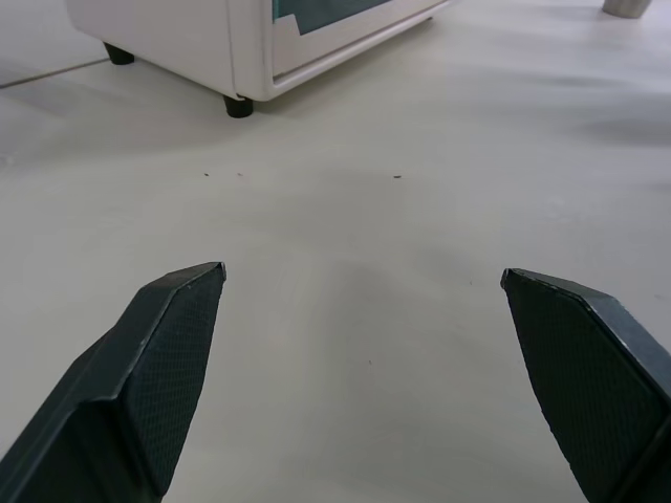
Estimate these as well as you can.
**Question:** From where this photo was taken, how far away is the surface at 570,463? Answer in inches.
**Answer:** about 2.8 inches

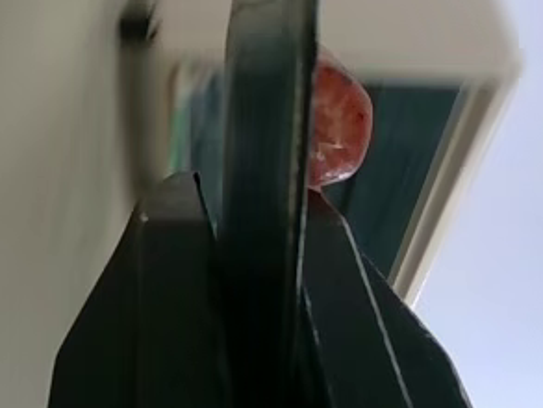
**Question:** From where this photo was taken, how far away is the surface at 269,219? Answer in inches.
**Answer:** about 2.5 inches

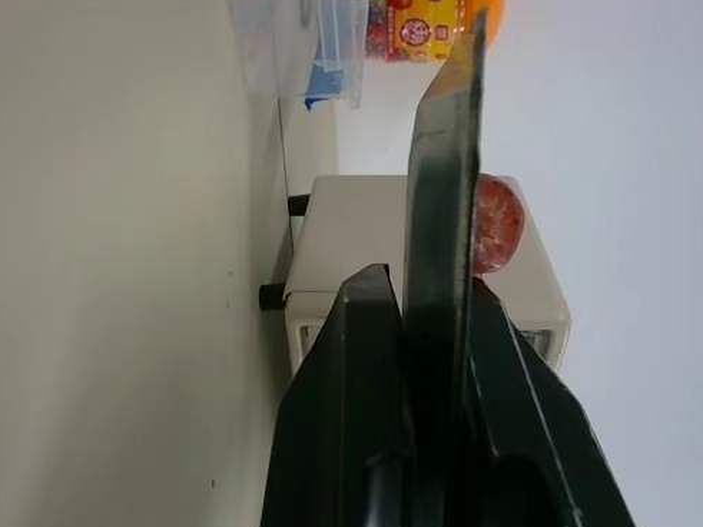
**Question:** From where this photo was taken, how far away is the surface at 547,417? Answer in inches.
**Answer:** about 2.5 inches

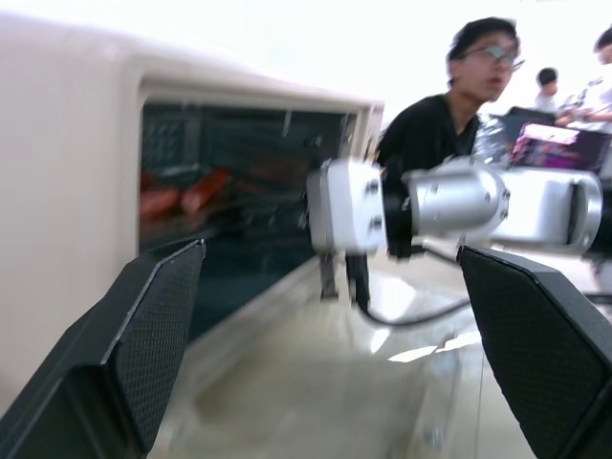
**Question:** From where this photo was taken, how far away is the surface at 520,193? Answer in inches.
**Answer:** about 10.0 inches

